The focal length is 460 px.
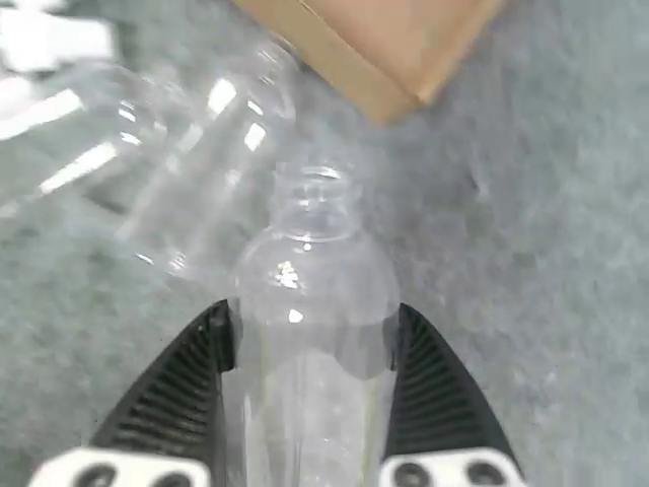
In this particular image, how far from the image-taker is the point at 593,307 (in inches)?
10.34

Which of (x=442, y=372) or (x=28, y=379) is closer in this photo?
(x=442, y=372)

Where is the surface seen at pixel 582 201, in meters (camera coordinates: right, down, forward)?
(0.138, -0.024, 0.255)

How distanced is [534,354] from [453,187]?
106mm

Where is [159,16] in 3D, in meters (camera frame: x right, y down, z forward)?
(-0.080, -0.105, 0.212)

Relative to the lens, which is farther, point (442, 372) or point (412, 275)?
point (412, 275)

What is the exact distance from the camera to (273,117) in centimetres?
22.4

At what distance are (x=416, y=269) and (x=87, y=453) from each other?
7.44 inches

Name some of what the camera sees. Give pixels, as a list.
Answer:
- held bottle (310,274)

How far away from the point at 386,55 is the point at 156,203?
0.14m

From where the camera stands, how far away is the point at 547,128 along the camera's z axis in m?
0.25

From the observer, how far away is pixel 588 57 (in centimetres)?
24.8

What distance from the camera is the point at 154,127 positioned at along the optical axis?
0.22 meters

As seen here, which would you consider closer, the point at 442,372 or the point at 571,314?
the point at 442,372

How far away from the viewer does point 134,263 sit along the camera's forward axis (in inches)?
8.62

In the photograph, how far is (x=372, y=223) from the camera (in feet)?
0.78

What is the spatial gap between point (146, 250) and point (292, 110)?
9.8cm

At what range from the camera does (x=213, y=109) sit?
219mm
